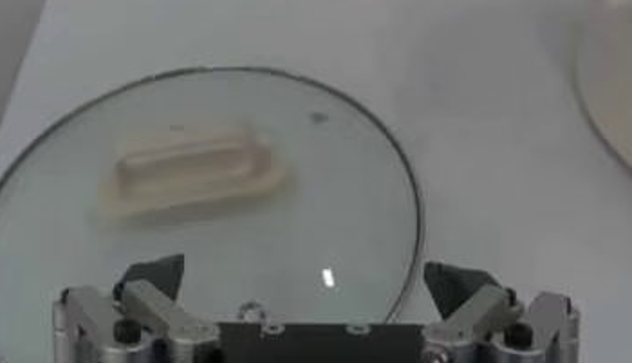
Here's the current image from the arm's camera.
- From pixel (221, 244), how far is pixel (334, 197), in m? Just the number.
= 0.08
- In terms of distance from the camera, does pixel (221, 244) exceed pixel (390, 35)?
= nope
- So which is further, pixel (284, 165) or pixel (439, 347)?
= pixel (284, 165)
